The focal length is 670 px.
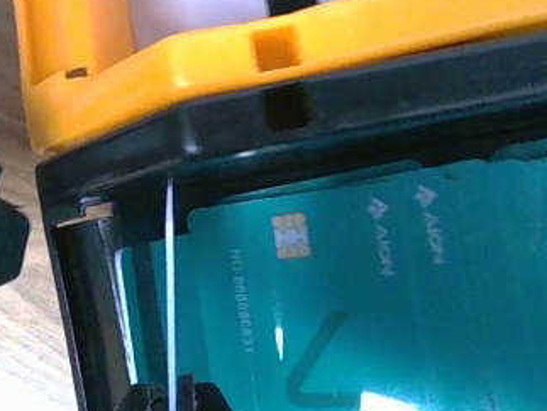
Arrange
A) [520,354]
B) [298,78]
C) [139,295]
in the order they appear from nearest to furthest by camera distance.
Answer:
[298,78] < [139,295] < [520,354]

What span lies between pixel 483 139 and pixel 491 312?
0.040 metres

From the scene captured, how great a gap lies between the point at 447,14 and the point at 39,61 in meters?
0.086

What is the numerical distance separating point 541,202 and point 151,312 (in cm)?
9.3

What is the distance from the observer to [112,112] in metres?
0.118

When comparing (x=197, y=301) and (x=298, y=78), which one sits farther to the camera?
(x=197, y=301)

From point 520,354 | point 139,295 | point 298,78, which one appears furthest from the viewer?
point 520,354

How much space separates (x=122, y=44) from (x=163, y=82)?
5.3 centimetres

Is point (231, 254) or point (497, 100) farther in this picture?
point (231, 254)

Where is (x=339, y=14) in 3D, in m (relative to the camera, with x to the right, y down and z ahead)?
(0.010, -0.030, 0.106)

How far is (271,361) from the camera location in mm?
163

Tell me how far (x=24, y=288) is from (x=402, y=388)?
103mm

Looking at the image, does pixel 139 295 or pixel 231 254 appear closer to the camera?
pixel 139 295

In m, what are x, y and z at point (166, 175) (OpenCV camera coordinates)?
(-0.019, -0.005, 0.117)

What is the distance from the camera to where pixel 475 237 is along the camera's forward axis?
0.162m

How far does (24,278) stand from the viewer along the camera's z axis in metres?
0.180

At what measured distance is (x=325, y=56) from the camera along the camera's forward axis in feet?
0.344

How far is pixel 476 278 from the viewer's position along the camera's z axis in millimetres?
160

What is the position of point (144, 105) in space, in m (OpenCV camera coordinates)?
(-0.022, -0.017, 0.110)

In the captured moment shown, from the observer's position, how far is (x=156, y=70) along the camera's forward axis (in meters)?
0.106

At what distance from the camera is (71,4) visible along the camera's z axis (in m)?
0.138

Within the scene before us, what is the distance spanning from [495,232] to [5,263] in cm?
11.0

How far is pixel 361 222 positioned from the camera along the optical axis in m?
0.162
